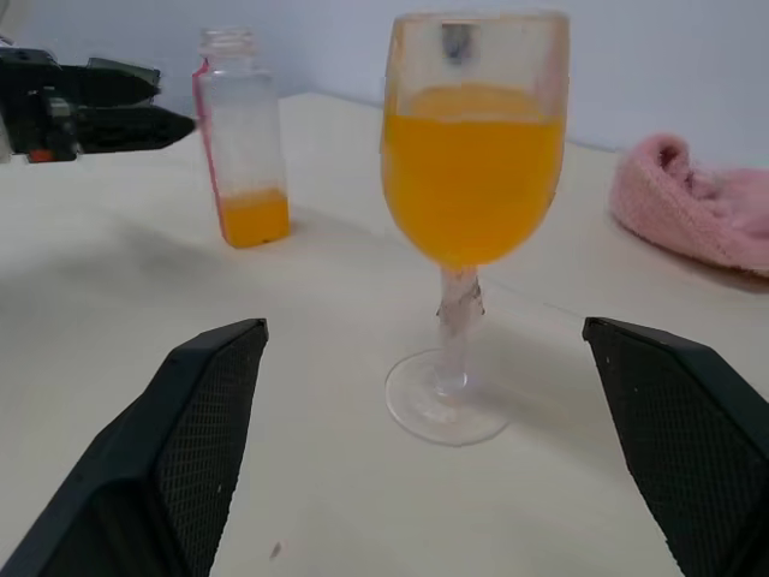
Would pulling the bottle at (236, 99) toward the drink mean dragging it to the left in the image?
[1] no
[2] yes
1
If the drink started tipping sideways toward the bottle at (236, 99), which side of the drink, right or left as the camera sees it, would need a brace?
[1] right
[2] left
2
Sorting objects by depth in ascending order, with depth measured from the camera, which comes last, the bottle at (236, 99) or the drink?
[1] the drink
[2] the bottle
2
